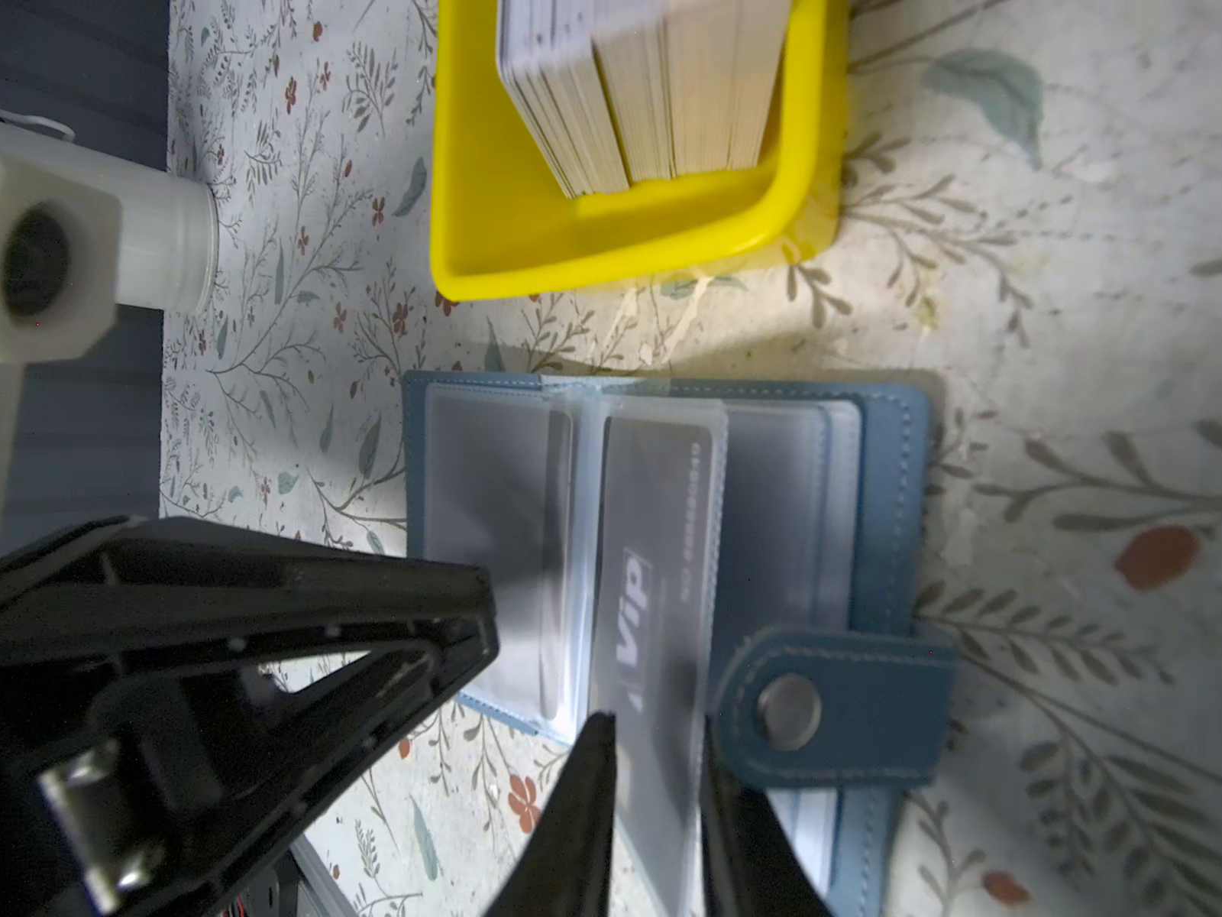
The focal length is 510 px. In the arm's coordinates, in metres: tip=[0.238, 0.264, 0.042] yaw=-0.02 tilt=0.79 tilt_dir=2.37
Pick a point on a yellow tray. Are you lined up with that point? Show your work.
Yellow tray: at (518, 240)
Where the gripper would land, going straight down: (664, 744)
Error right in the image ≈ -0.052 m
Error up in the image ≈ 0.103 m
Image right, in the arm's axes = (cos(yaw), sin(yaw)) = (cos(-0.02), sin(-0.02)) = (1.000, -0.020)
Image up, in the arm's axes = (-sin(yaw), cos(yaw)) = (0.020, 1.000)
Move = error right * image right + error up * image up = -0.052 * (1.000, -0.020) + 0.103 * (0.020, 1.000) = (-0.050, 0.104) m
Target = tip + move = (0.238, 0.264) + (-0.050, 0.104) = (0.188, 0.368) m
Distance to move = sqrt((-0.050)^2 + 0.104^2) = 0.115 m
Lined up (within 0.02 m)? 0.115 >= 0.02, so no
